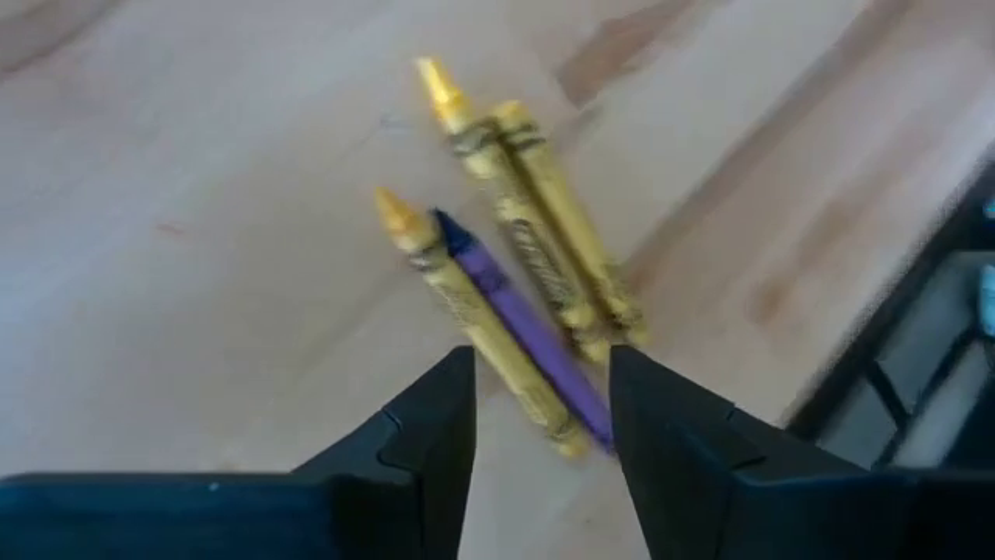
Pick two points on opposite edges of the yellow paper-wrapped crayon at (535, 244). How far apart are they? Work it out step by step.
Real size ≈ 9.5 cm
Opposite edges: (432, 59), (602, 365)
Apparent size = √((602 - 432)² + (365 - 59)²) = 350 px
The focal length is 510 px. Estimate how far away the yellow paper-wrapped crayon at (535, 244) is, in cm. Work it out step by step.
Depth = focal length × real size / apparent size = 510 × 9.5 / 350 = 13.8 cm
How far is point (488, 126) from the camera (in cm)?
13.0
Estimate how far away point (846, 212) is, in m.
0.188
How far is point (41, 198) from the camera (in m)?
0.097
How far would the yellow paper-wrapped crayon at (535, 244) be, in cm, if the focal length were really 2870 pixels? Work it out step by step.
Depth = focal length × real size / apparent size = 2870 × 9.5 / 350 = 77.9 cm
